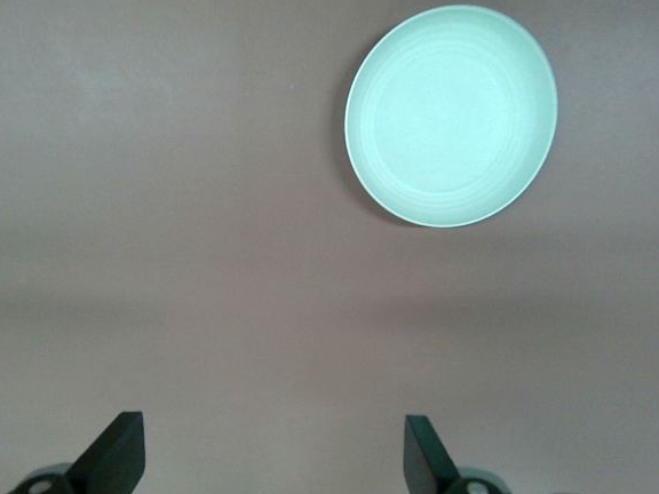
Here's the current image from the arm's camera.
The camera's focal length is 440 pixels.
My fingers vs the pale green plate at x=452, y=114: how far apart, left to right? Right: 173 mm.
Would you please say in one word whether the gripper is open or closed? Open
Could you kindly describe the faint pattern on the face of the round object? Concentric rings
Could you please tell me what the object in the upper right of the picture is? A plate
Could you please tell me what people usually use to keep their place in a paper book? A bookmark
